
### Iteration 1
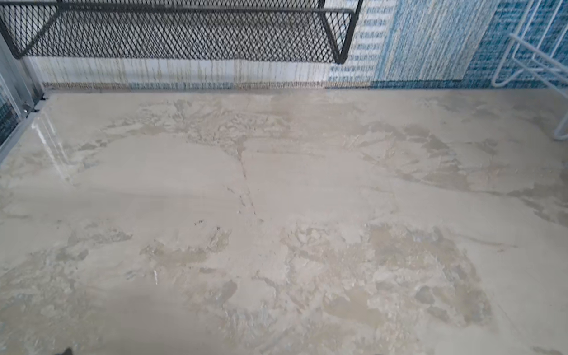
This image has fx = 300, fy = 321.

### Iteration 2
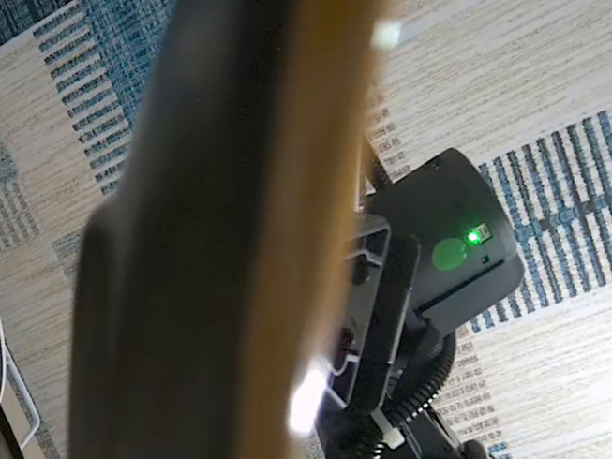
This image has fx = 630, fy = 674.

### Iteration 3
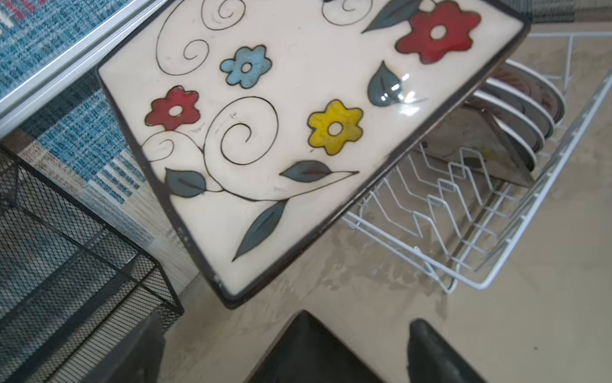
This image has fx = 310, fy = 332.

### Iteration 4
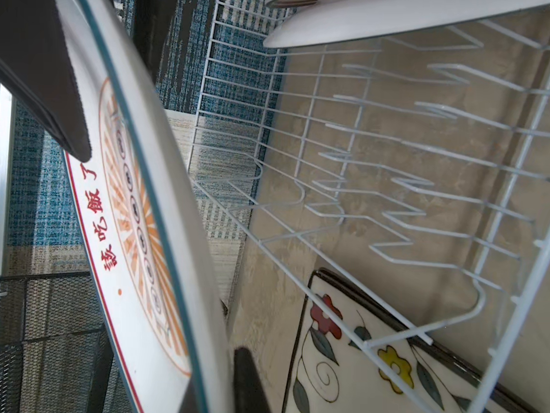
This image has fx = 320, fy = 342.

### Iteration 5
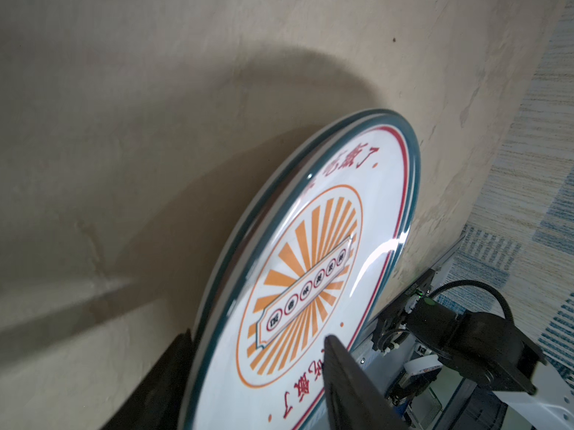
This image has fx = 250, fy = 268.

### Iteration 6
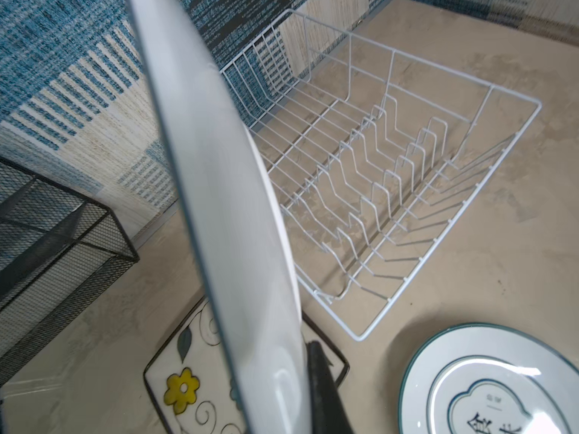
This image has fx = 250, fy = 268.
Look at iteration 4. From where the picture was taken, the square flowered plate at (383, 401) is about 31.4 centimeters away.
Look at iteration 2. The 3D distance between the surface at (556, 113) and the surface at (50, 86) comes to 53.4 centimeters.
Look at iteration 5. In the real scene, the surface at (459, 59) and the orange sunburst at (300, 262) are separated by 23.1 centimeters, point to point.
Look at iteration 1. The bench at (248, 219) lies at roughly 25.8 centimeters from the camera.
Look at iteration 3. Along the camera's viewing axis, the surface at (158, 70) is 21.4 centimeters out.
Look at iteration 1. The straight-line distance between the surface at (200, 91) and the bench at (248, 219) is 21.4 centimeters.
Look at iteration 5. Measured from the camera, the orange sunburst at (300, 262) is 13.4 centimeters away.
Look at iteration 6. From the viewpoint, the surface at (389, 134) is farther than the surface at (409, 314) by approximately 11.4 centimeters.
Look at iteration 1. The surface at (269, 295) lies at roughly 21.3 centimeters from the camera.
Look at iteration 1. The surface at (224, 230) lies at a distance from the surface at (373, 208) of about 13.4 centimeters.
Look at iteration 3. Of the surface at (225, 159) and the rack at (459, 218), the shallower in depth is the surface at (225, 159).
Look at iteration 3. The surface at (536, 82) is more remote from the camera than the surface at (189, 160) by 16.1 centimeters.
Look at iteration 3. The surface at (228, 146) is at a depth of 18.5 centimeters.
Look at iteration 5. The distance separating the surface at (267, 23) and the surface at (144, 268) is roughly 9.9 centimeters.
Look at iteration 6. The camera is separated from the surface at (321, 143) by 48.7 centimeters.
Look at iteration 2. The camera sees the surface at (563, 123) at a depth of 76.1 centimeters.
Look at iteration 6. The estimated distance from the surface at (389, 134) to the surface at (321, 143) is 12.6 centimeters.
